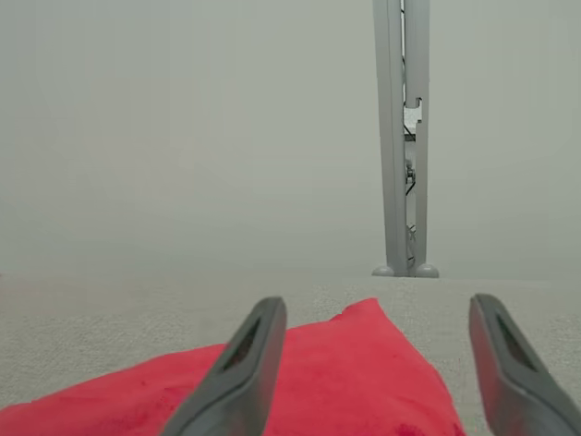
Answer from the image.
I need to know: is the spot at (367, 2) nearer the camera than the spot at (436, 272) is?
A. No
B. Yes
Answer:
B.
Estimate the distance between the camera and the spot at (188, 151).
A. 28.7 in
B. 48.2 in
Answer:
A.
Work out how far the spot at (531, 114) is from the camera's viewpoint.
A. 10.8 in
B. 5.3 in
C. 2.6 in
D. 22.3 in
Answer:
D.
